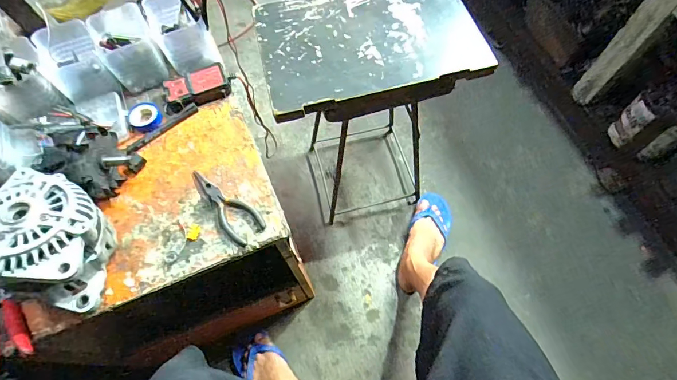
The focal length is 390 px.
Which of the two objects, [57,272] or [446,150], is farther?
[446,150]

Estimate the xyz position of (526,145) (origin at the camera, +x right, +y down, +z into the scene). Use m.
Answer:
(0.605, -0.143, 1.248)

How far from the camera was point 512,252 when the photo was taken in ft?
3.531

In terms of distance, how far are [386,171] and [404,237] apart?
21.6 cm

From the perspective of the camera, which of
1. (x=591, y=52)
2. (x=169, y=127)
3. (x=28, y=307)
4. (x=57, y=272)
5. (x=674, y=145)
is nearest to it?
(x=57, y=272)

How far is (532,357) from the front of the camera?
0.443 meters

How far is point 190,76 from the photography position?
0.686 m

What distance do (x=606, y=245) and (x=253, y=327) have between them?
3.228 ft

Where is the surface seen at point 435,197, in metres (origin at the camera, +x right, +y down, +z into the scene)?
(0.273, 0.022, 1.095)

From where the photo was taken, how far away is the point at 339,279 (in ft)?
3.403

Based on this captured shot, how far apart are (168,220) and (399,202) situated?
2.290 ft

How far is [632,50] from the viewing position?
100.2cm

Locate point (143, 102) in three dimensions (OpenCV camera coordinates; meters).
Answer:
(-0.341, -0.153, 0.677)

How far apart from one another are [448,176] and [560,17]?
1.931 feet

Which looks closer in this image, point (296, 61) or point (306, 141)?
point (296, 61)

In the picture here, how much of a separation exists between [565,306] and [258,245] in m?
0.860

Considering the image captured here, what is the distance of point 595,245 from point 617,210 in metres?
0.130

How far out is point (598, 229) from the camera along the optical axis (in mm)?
1108

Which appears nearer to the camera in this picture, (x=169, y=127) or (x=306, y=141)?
(x=169, y=127)

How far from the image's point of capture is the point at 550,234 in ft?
3.588

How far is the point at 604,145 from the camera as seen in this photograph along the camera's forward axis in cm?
114.8

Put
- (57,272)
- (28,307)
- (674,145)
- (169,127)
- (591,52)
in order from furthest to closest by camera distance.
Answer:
1. (591,52)
2. (674,145)
3. (169,127)
4. (28,307)
5. (57,272)

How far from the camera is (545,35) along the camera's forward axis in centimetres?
124.1
